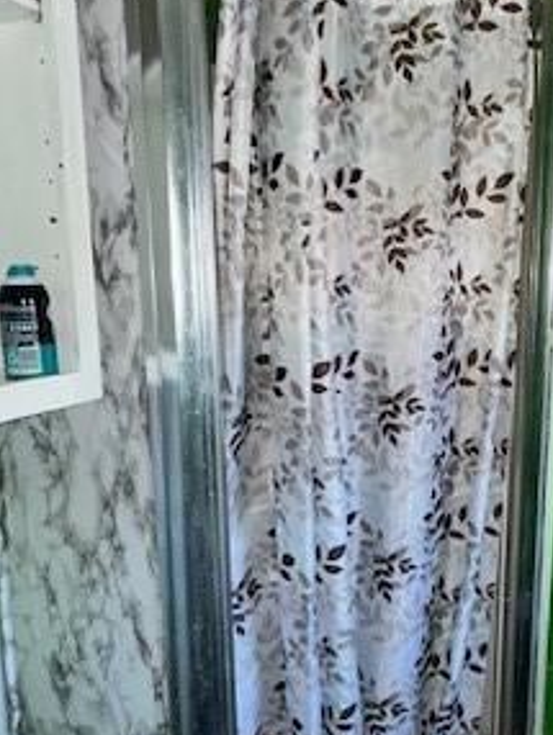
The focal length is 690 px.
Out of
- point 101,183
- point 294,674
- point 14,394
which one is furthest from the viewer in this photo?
point 294,674

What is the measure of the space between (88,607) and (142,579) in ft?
0.45

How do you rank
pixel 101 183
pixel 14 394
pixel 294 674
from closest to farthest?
pixel 14 394 < pixel 101 183 < pixel 294 674

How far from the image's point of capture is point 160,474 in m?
1.09

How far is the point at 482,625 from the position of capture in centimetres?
138

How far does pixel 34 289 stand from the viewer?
987 mm

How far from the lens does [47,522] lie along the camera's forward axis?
1229mm

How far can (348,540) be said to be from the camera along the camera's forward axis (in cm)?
125

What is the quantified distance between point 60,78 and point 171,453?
1.78 ft

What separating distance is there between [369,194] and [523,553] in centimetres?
81

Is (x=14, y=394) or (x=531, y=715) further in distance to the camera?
(x=531, y=715)

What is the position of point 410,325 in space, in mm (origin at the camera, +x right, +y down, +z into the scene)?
(256, -77, 1260)

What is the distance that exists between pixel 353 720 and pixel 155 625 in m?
0.46

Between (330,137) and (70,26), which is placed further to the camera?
(330,137)

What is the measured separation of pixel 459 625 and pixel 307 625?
0.34 meters

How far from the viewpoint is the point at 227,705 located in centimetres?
115

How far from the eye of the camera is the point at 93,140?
1.09 meters

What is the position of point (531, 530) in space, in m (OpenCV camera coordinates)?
(0.55, 0.35, 1.39)

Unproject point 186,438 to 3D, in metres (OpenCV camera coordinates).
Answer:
(-0.13, 0.11, 1.09)

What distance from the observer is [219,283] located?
3.64 feet

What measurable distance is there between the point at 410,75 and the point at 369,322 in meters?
0.44

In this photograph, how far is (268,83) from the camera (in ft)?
3.77

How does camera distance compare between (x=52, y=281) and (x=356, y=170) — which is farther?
(x=356, y=170)
